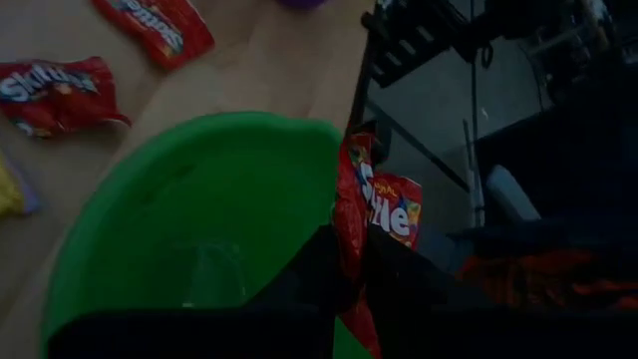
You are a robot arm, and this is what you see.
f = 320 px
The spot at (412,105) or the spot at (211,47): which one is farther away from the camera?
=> the spot at (412,105)
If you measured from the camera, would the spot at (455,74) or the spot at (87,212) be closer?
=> the spot at (87,212)
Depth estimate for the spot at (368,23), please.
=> 19.4 in
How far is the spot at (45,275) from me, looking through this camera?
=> 7.7 in
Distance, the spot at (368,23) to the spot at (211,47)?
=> 11.0 in
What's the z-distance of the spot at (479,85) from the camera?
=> 121.4 in
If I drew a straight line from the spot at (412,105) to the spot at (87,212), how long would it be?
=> 89.3 in
